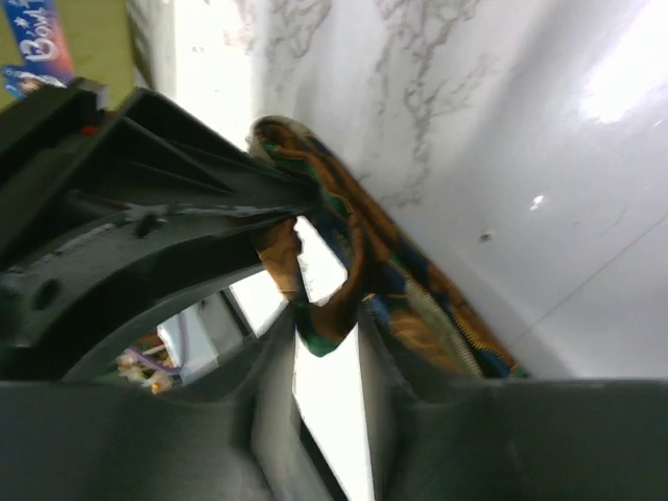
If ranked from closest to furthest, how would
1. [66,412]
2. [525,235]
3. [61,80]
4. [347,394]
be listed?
[66,412] → [525,235] → [347,394] → [61,80]

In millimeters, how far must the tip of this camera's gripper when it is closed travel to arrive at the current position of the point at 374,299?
19

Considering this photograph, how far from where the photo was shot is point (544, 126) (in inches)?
3.81

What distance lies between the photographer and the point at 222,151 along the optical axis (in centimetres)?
16.3

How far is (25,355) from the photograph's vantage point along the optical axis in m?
0.12

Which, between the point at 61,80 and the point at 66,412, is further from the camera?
the point at 61,80

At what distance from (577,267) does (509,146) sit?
35 mm

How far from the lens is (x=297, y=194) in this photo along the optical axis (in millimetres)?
169

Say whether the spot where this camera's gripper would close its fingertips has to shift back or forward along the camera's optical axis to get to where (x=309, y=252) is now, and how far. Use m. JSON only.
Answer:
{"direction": "forward", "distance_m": 0.067}

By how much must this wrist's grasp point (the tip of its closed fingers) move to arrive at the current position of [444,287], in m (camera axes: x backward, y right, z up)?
(0.012, 0.039, 0.009)

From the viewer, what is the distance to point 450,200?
0.418 ft

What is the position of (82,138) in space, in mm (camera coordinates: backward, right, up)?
(-139, -86, 39)

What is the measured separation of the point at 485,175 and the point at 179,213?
0.09 m

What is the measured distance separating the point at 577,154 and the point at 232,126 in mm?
204

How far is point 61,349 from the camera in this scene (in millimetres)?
123

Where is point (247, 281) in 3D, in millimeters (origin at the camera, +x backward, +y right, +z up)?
(-317, -65, -23)

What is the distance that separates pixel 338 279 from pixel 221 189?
76 mm

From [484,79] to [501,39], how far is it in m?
0.01

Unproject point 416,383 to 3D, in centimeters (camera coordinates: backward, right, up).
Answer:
(-7.4, 1.5, -2.4)

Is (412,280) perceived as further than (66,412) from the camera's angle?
Yes

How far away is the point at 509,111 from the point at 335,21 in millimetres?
77

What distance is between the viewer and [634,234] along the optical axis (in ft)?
0.29

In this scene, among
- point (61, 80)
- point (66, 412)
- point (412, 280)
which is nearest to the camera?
point (66, 412)

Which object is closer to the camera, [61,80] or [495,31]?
[495,31]

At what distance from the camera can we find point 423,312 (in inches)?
5.60

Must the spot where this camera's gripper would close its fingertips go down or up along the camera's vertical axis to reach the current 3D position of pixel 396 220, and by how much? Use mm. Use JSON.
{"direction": "up", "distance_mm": 32}

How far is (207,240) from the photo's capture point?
166 millimetres
